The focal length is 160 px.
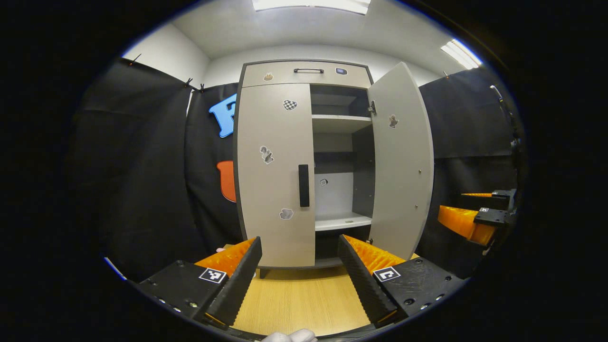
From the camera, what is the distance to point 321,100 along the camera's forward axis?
63.8 centimetres

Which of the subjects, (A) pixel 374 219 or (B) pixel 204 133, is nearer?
(A) pixel 374 219

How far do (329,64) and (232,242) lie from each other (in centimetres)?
133.2

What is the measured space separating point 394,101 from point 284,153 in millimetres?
388

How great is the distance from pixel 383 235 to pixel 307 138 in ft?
1.511

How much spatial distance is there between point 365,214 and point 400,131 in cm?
43.9

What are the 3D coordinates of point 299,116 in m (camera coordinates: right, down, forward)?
(-0.009, -0.212, 0.470)

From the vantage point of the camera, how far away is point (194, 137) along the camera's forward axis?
0.855m

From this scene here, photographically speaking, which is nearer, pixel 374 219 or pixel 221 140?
pixel 374 219

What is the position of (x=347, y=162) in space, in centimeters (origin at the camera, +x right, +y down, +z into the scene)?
(23.9, -6.2, 77.0)

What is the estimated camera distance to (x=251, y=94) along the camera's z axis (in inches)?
17.73

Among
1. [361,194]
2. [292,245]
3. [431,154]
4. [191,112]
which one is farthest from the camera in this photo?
[191,112]

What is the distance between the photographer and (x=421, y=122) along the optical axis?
0.255 metres

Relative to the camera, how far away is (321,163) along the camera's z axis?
0.768 m

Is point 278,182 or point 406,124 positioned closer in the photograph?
point 406,124

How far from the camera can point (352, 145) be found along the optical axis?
0.756 m

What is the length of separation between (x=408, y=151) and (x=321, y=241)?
2.141ft

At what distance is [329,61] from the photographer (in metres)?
0.462

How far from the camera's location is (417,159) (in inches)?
11.43

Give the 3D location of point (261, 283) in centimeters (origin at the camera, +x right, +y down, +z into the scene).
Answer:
(-19.8, 61.4, 54.1)

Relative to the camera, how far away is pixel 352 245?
0.400 feet

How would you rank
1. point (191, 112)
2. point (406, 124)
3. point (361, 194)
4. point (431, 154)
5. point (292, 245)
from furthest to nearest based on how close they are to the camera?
point (191, 112) > point (361, 194) > point (292, 245) > point (406, 124) > point (431, 154)

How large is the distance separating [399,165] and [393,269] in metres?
0.385
